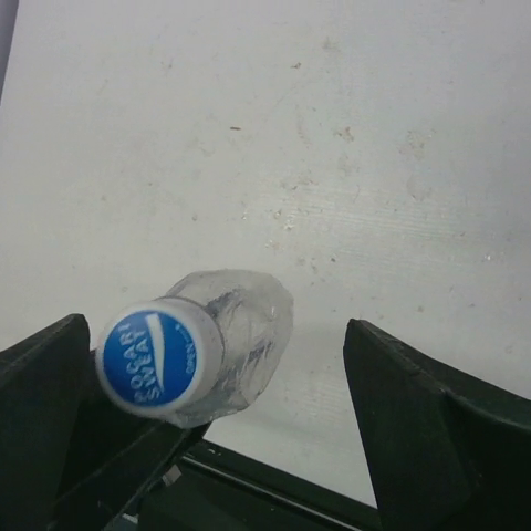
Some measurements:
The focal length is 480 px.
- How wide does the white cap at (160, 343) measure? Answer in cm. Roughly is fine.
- 3 centimetres, roughly.
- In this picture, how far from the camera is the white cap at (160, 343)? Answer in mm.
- 119 millimetres from the camera.
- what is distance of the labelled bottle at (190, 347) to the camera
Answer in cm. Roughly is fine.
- Close to 12 centimetres.
